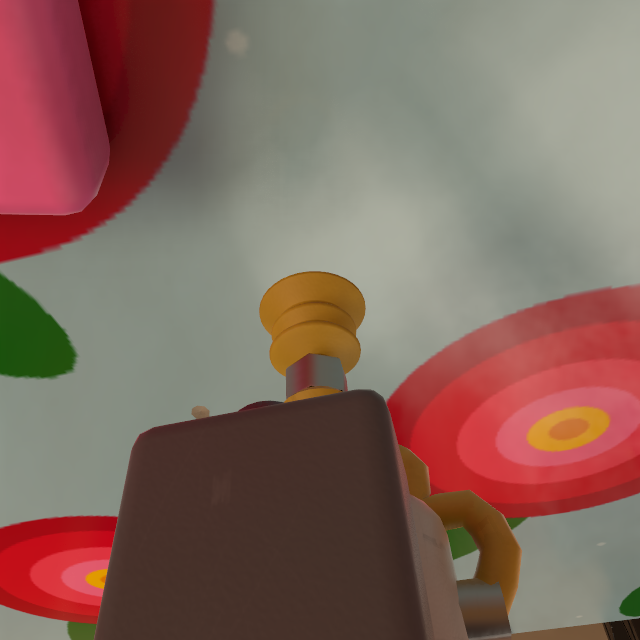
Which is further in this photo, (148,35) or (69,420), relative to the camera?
(69,420)

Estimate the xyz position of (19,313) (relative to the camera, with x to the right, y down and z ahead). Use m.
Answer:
(-0.100, -0.002, 0.191)

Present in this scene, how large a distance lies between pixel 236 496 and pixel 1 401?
0.201 m

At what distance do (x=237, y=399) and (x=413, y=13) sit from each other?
153 mm

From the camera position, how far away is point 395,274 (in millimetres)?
188

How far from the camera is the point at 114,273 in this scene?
0.181 meters

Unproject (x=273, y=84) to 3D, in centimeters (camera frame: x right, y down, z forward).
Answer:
(-1.1, -5.7, 14.0)

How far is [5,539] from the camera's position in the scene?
312 mm

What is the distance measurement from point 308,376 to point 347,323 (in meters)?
0.018

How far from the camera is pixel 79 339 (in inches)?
7.95

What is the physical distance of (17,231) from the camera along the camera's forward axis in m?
0.168

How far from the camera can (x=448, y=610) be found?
0.078m

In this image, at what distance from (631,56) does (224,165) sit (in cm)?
10.5

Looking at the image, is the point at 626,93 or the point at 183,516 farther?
the point at 626,93

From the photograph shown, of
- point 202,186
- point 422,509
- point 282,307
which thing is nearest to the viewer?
point 422,509

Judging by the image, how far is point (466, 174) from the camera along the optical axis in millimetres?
162

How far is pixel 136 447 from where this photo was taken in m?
0.069

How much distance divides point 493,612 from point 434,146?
0.115 m

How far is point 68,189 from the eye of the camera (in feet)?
0.411

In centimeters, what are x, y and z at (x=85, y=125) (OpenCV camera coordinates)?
(-5.0, -4.2, 12.3)

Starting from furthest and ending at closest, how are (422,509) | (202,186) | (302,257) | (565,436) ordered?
(565,436) > (302,257) > (202,186) > (422,509)

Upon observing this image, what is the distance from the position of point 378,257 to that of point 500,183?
4.2 centimetres

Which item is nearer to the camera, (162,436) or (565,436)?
(162,436)
